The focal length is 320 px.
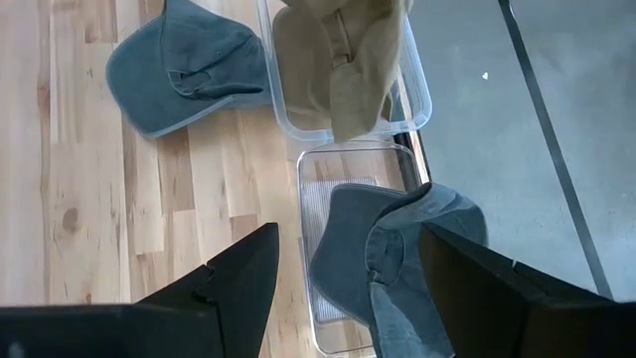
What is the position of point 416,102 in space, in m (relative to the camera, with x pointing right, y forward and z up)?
(0.115, 0.393, 0.094)

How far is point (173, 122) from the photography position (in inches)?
17.74

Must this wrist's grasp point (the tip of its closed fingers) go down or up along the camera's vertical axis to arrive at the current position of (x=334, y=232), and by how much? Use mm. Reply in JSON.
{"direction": "down", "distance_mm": 55}

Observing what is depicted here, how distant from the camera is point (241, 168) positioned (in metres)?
0.477

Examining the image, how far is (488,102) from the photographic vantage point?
1.633 m

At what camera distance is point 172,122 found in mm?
451

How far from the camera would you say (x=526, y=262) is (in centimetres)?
144.0

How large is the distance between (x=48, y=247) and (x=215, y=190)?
0.214 meters

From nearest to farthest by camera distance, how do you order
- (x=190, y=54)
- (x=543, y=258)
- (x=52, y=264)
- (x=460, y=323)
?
(x=460, y=323), (x=52, y=264), (x=190, y=54), (x=543, y=258)

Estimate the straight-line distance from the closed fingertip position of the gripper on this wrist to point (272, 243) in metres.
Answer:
0.029

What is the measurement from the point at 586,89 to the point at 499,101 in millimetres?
589

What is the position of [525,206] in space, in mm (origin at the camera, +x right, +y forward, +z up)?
(957, 1512, -125)

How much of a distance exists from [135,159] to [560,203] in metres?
1.805

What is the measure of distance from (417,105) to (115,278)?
44.0 cm

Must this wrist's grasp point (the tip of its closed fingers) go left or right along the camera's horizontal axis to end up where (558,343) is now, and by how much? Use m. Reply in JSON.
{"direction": "right", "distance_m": 0.028}

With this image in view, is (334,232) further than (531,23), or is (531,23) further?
(531,23)

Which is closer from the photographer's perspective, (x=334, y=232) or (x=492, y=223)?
(x=334, y=232)

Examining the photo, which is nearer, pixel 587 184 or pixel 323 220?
pixel 323 220

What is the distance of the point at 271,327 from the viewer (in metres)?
0.433

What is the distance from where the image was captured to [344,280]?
399mm

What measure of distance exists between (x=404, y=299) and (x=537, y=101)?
69.33 inches

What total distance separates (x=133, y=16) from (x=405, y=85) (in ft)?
1.430

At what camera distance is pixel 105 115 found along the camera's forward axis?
17.95 inches

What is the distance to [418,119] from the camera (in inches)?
15.01

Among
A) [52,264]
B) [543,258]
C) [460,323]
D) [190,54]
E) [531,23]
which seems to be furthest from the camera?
[531,23]

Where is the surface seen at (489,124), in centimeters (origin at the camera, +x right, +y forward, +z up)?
(83.1, 160.0, 27.5)

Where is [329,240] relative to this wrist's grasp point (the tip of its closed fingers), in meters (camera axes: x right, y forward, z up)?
(-0.002, 0.340, -0.065)
